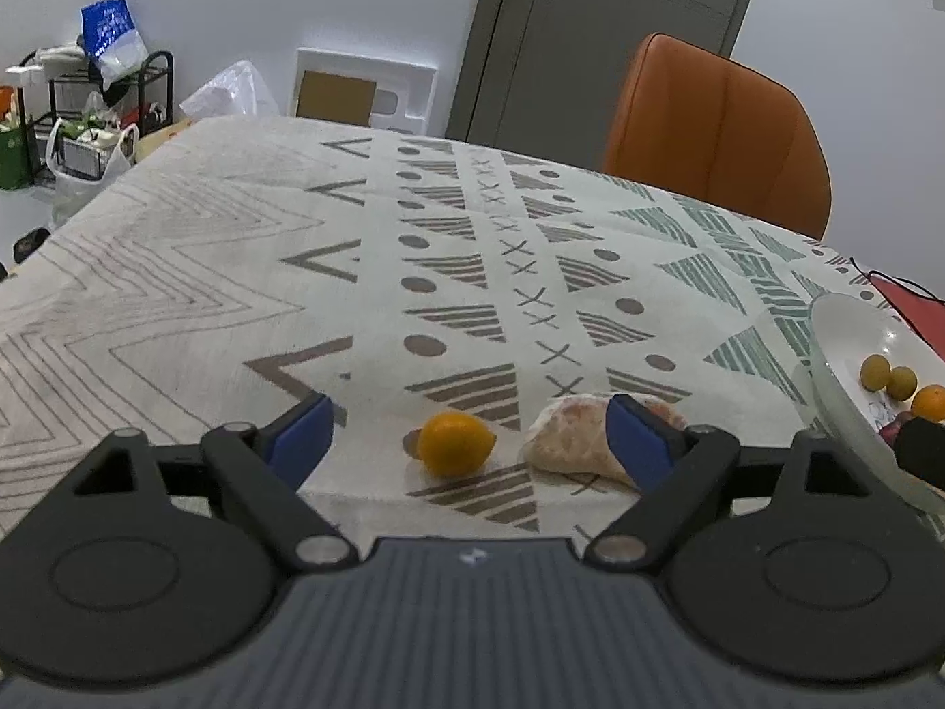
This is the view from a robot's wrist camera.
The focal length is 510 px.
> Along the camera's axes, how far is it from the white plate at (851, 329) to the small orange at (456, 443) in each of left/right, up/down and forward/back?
Left 29.1 cm, down 2.0 cm, back 13.3 cm.
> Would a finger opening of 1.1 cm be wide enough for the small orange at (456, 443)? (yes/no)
No.
